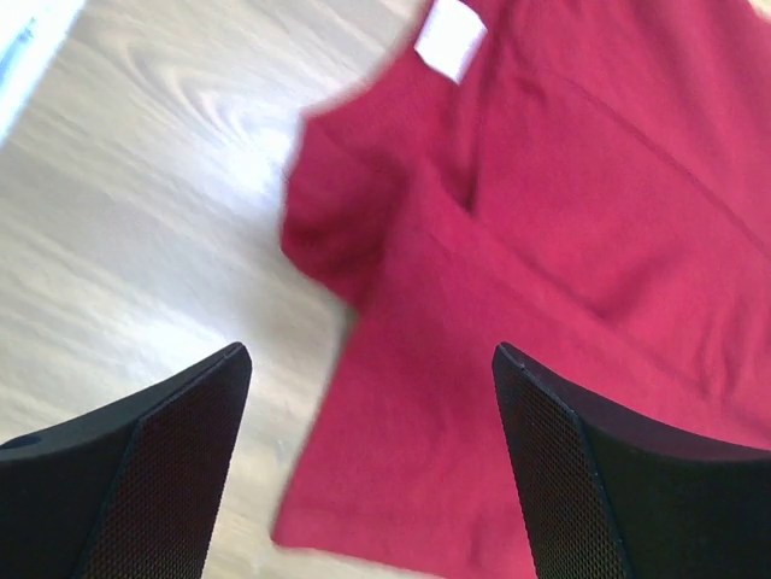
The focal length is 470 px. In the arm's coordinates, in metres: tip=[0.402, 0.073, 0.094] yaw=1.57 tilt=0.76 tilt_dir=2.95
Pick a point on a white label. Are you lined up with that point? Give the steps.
White label: at (448, 36)
Going straight down, the gripper lands at: (345, 313)
Offset right in the picture ≈ 0.045 m
Offset up in the picture ≈ 0.122 m
Picture right, in the arm's axes = (cos(yaw), sin(yaw)) = (cos(1.57), sin(1.57)) = (0.001, 1.000)
Picture up, in the arm's axes = (-sin(yaw), cos(yaw)) = (-1.000, 0.001)
Move = offset right · picture right + offset up · picture up = 0.045 · (0.001, 1.000) + 0.122 · (-1.000, 0.001) = (-0.122, 0.045) m
Target = tip + move = (0.402, 0.073) + (-0.122, 0.045) = (0.280, 0.118) m
Distance to move = √((-0.122)² + 0.045²) = 0.130 m
Lined up (within 0.02 m)? 0.130 ≥ 0.02, so no
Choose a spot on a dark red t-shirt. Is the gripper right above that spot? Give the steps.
Dark red t-shirt: at (578, 206)
Going straight down, the gripper lands at: (345, 313)
Offset right in the picture ≈ 0.115 m
Offset up in the picture ≈ 0.050 m
Picture right, in the arm's axes = (cos(yaw), sin(yaw)) = (cos(1.57), sin(1.57)) = (0.001, 1.000)
Picture up, in the arm's axes = (-sin(yaw), cos(yaw)) = (-1.000, 0.001)
Move = offset right · picture right + offset up · picture up = 0.115 · (0.001, 1.000) + 0.050 · (-1.000, 0.001) = (-0.050, 0.115) m
Target = tip + move = (0.402, 0.073) + (-0.050, 0.115) = (0.352, 0.188) m
Distance to move = √((-0.050)² + 0.115²) = 0.125 m
Lined up (within 0.02 m)? 0.125 ≥ 0.02, so no
